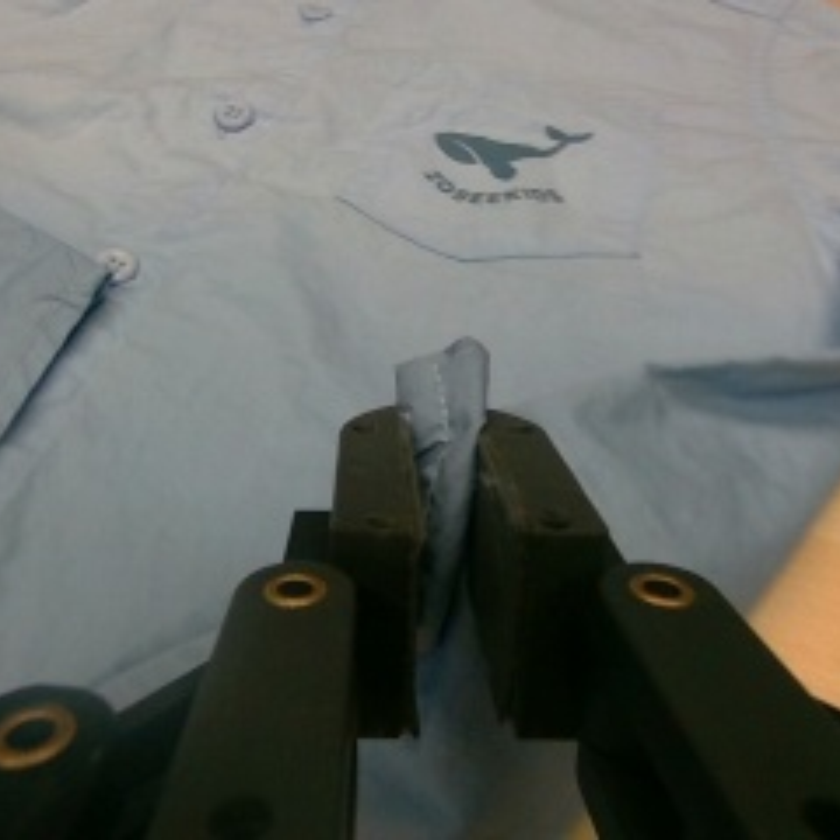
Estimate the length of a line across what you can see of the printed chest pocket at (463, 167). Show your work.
Physical size: about 8.9 cm
Edge pixels: (356, 153), (648, 193)
Size in the image = sqrt((648 - 356)^2 + (193 - 153)^2) = 295 px
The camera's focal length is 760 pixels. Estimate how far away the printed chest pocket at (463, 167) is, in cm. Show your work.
Distance = focal length * physical size / size in the image = 760 * 8.9 / 295 = 22.9 cm
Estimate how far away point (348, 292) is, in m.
0.20
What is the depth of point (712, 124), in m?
0.26
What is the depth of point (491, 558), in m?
0.09
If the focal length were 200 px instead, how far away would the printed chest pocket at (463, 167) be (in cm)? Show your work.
Distance = focal length * physical size / size in the image = 200 * 8.9 / 295 = 6.0 cm
